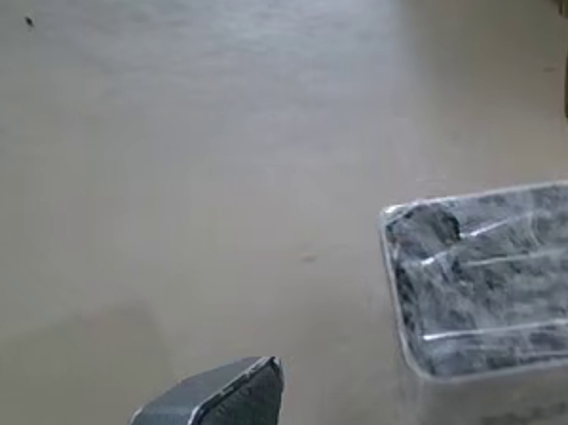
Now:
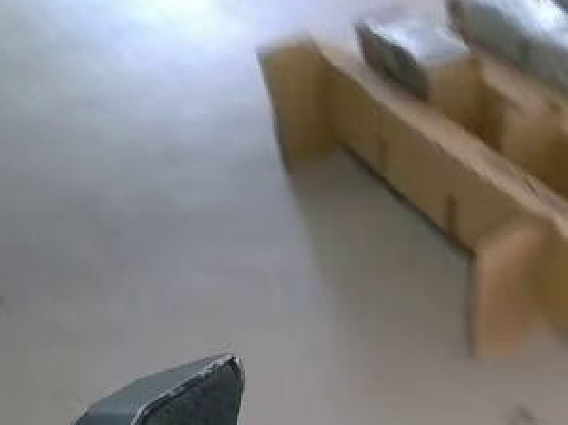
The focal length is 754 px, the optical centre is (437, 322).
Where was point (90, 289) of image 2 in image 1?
[134, 17]
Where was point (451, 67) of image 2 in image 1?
out of view
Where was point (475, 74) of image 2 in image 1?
out of view
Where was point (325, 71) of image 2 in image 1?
out of view
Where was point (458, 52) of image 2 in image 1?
out of view
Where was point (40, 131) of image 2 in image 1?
out of view
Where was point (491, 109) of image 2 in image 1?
out of view
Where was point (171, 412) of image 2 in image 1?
on the gripper
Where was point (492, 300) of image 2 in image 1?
out of view
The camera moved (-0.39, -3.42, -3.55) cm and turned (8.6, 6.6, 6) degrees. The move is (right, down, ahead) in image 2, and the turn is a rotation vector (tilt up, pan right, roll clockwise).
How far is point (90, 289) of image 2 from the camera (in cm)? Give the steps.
In image 1: (134, 17)
Lens distortion: small
Without the rotation = (134, 17) rotated by (-8.6, -6.6, -6) degrees = (19, 166)
Disparity in y = 166 - 289 = -123 px
Pixels from centre = 166 - 322 = -156 px
Depth = (focal length * move down - pixels from centre * move ahead) / disparity = (754 * (-3.42) - (-156) * (-3.55)) / (-123) = (-2578.68 - 553.8) / (-123) = -3132.48 / (-123) = 25.5 cm
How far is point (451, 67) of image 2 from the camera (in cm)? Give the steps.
In image 1: out of view, so can't triangulate
Depth by eye ~ 27.0 cm
